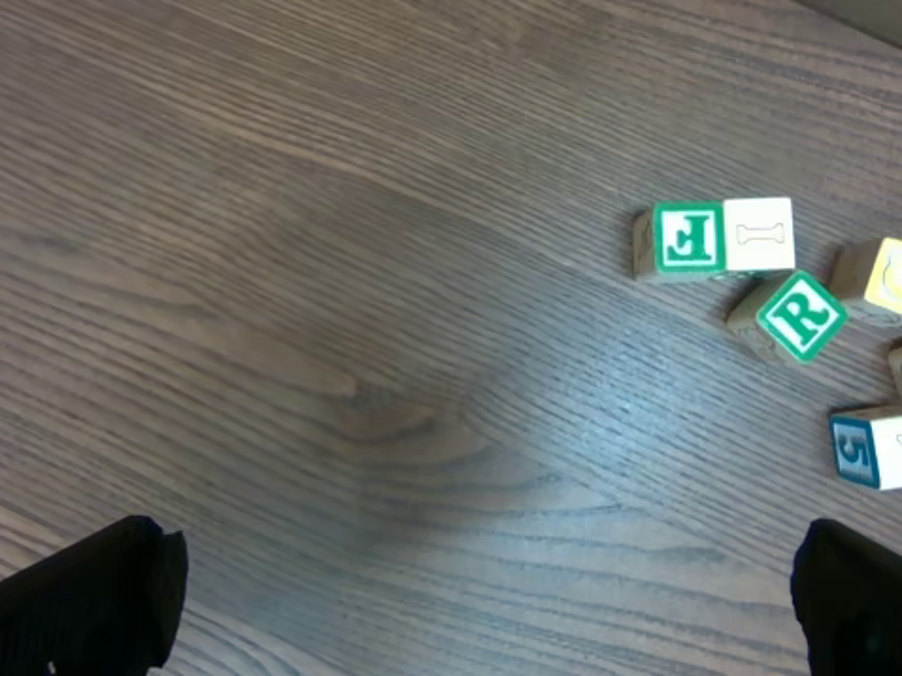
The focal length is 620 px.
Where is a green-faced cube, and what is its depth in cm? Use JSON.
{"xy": [789, 318], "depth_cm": 25.5}
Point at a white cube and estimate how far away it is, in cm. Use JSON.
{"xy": [889, 439], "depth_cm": 25.2}
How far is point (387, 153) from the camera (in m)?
0.288
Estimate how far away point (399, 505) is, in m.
0.280
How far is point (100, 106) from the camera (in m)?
0.289
